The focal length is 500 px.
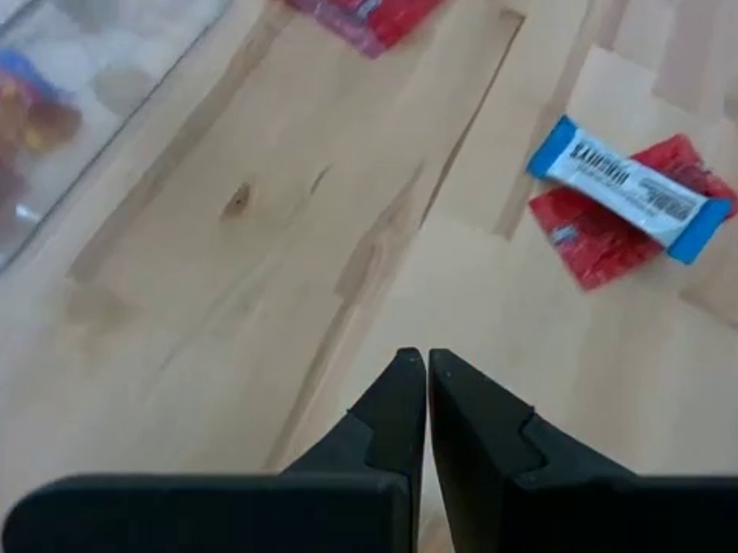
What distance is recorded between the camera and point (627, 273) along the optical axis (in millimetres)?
247

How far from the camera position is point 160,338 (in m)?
0.216

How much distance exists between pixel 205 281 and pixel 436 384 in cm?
16.4

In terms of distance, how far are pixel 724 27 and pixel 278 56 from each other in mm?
291

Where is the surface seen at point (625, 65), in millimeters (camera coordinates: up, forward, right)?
(129, 302, 157)

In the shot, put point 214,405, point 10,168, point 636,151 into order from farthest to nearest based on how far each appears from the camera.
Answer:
point 636,151 > point 10,168 > point 214,405

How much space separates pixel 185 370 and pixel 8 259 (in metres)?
0.095

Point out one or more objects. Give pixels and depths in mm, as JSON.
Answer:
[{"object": "blue-and-white bar", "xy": [628, 183], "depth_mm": 244}]

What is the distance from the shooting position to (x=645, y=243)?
0.830 ft

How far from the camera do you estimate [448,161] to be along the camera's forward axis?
0.865 ft

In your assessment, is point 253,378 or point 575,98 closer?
point 253,378

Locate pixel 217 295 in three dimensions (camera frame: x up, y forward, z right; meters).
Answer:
(-0.008, 0.226, -0.067)

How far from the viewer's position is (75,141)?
0.248 meters

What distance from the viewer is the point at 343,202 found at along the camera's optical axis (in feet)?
0.818

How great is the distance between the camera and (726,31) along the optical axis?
0.322 meters

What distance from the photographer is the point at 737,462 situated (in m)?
0.216

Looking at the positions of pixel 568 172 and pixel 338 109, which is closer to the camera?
pixel 568 172

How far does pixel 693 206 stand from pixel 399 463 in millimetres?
236
